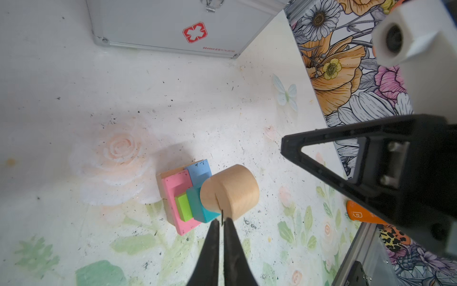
Q1. Please state where the short tan wooden cylinder is relative to the camera as three numbers (x, y, z) in cm, using axes x right, y up, z backward.
A1. (0.6, -3.6, -11.2)

